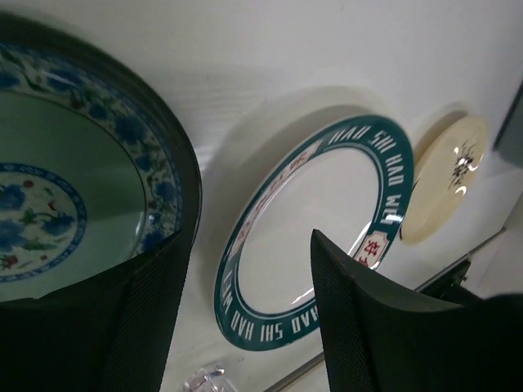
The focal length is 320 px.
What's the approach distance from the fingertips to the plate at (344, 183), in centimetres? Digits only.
8.5
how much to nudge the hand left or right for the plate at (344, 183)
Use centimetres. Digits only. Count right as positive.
6.9
